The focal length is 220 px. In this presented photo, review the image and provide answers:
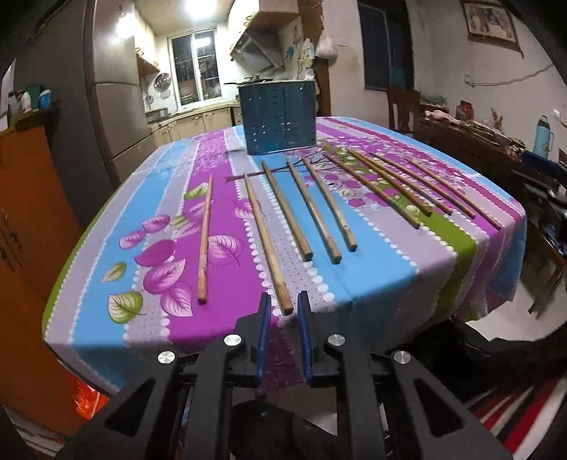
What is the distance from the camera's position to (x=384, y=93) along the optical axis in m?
1.516

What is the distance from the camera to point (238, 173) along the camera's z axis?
0.331 m

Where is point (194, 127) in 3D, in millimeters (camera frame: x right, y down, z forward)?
(-1245, -1609, 2608)

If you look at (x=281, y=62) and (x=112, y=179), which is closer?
(x=112, y=179)

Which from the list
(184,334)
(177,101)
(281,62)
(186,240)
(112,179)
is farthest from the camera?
(177,101)

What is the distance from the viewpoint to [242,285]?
159 mm

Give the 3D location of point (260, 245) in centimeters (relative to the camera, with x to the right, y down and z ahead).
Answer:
(-2.0, 0.4, 19.3)

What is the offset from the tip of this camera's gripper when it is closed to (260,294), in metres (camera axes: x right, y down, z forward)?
(-0.016, 0.003, 0.021)

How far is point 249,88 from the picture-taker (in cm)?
31.6

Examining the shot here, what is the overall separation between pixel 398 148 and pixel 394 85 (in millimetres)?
1969

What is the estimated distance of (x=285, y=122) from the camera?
36.9 centimetres

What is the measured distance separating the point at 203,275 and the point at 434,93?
8.478 ft

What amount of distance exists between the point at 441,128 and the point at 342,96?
898 mm

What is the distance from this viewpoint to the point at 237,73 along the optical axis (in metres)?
2.662

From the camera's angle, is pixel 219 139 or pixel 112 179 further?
pixel 112 179

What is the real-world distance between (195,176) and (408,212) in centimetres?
32.7

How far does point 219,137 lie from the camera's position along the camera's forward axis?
597 mm

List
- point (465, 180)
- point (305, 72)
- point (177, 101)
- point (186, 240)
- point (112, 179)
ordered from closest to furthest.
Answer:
point (186, 240)
point (465, 180)
point (112, 179)
point (305, 72)
point (177, 101)

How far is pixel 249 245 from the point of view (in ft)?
0.636

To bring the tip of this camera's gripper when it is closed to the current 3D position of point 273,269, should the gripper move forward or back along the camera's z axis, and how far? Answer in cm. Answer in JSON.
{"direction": "forward", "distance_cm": 3.4}

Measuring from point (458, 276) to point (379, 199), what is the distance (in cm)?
12.9

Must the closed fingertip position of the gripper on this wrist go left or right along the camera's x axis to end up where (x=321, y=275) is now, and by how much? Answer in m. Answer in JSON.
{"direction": "right", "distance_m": 0.029}

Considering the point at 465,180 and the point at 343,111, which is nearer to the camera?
the point at 465,180

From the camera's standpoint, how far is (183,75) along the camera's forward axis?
7.964 ft

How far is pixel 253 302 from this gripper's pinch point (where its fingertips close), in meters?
0.026

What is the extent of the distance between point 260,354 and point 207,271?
4.68 inches

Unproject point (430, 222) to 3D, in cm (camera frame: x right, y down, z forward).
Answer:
(16.1, -2.1, 19.9)
